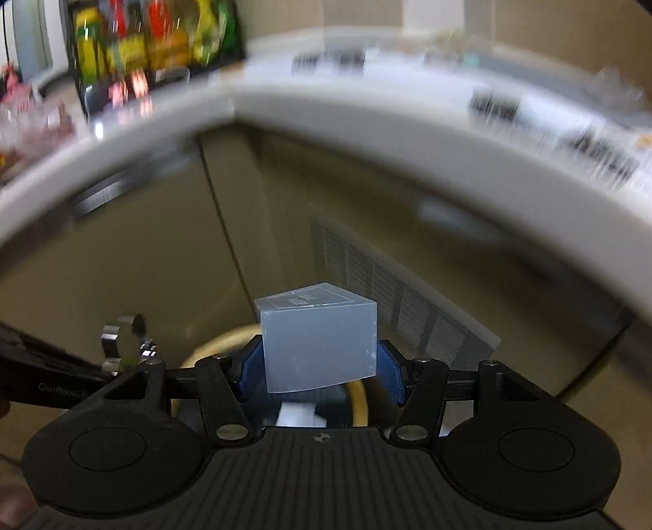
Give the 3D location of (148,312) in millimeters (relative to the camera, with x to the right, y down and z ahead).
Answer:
(-253, 57, 380)

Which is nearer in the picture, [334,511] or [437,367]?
[334,511]

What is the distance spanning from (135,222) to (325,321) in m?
0.304

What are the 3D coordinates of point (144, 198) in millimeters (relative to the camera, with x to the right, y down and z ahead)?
(-210, -86, 303)

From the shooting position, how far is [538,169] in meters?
0.087

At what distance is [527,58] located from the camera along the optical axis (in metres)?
0.419

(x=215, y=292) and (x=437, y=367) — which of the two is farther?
(x=215, y=292)

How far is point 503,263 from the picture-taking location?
14.4cm

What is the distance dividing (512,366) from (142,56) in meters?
0.813

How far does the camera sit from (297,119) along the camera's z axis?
0.207 metres

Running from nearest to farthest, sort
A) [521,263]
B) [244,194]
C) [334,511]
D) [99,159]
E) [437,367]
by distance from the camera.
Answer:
[334,511], [437,367], [521,263], [99,159], [244,194]

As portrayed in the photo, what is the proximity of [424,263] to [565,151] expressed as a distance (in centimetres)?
13.3

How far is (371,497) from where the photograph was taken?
0.040 metres

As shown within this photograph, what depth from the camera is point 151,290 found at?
1.209ft

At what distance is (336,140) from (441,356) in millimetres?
186

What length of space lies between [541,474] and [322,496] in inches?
1.60

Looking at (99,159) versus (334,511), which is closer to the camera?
(334,511)

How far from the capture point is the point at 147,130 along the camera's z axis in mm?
259

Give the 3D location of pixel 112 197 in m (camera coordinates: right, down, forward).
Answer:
(-0.240, -0.084, 0.276)

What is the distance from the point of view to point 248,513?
0.115 feet

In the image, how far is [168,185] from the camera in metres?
0.315

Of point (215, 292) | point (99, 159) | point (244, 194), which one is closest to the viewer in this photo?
point (99, 159)

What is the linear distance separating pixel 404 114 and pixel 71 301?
1.349 feet
